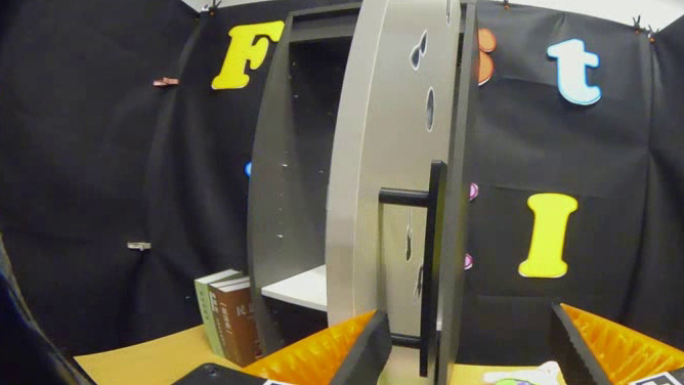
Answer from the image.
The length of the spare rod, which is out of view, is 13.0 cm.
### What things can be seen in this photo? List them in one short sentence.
There is a cabinet with a black handle, some books, colourful letters, clips, black cloth and orange gripper fingers.

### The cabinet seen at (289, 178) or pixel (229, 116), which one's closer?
The cabinet seen at (289, 178)

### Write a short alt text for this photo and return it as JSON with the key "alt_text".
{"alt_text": "A grey cabinet with a partly open door and a black handle, in front of black cloth with colourful letters, seen between orange gripper fingers"}

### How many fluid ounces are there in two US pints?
There are 32 US fluid ounces in two US pints.

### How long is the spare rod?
The spare rod is 13.0 cm long.

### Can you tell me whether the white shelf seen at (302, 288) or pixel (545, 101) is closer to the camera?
The white shelf seen at (302, 288)

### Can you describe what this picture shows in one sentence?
A robot's or hand-held gripper with orange fingers faces a grey cabinet whose door stands open, with books beside it and a black cloth backdrop decorated with colourful letters.

